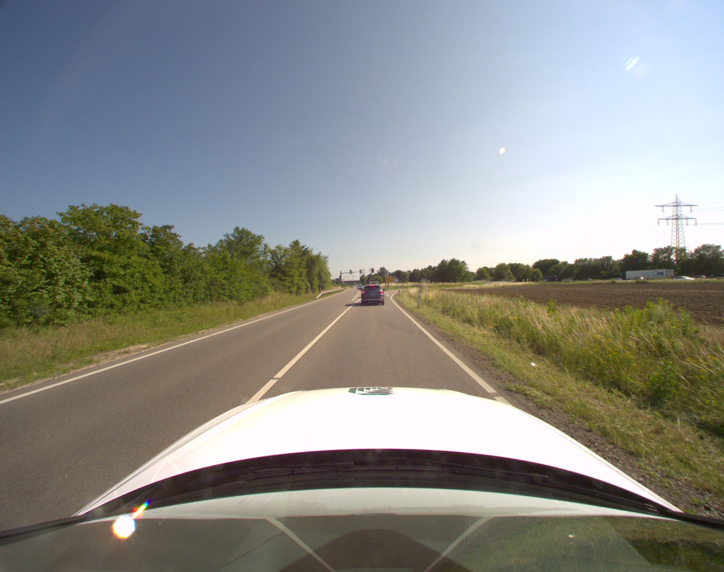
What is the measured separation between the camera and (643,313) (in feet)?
22.2

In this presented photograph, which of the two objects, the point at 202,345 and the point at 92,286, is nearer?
the point at 202,345

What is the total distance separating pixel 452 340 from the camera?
7.27 meters

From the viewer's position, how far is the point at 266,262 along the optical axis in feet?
95.3

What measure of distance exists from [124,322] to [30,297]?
2.42m

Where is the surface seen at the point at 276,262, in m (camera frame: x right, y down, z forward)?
(-10.77, -2.50, 32.13)

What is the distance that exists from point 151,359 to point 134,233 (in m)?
9.86

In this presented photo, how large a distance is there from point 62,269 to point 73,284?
0.93 metres

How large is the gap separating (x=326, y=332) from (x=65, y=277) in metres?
7.73

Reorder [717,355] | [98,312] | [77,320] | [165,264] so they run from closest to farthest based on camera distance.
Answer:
1. [717,355]
2. [77,320]
3. [98,312]
4. [165,264]

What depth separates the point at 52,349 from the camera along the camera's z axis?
6088mm

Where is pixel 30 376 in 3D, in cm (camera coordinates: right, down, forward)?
(-627, 169, 505)

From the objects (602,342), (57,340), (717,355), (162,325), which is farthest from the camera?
(162,325)

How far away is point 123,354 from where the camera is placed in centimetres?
658

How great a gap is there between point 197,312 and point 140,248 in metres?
3.75

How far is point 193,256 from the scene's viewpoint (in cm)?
1639

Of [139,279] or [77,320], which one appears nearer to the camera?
[77,320]

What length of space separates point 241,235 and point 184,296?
51.7 ft

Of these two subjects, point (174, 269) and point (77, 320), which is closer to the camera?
point (77, 320)

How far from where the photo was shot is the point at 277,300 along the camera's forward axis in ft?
67.8

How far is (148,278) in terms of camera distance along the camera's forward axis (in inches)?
443

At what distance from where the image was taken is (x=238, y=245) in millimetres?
28475

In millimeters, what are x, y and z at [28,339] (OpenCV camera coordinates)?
(-8466, 1360, 6783)
